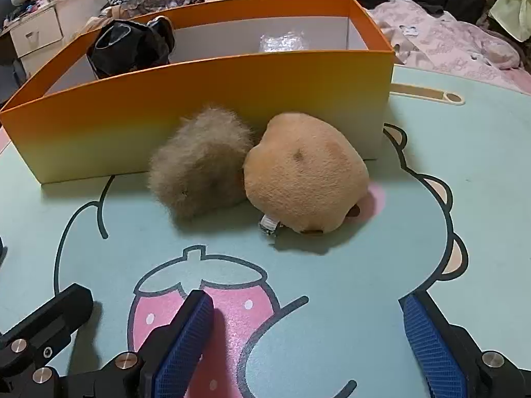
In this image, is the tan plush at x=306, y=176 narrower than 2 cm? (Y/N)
N.
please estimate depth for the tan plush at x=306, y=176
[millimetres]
About 124 mm from the camera.
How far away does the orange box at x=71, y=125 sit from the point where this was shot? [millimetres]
Somewhere near 137 mm.
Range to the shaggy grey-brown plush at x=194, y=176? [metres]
Maybe 0.127 m.
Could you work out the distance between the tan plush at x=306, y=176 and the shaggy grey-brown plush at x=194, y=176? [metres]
Straight line: 0.047 m.
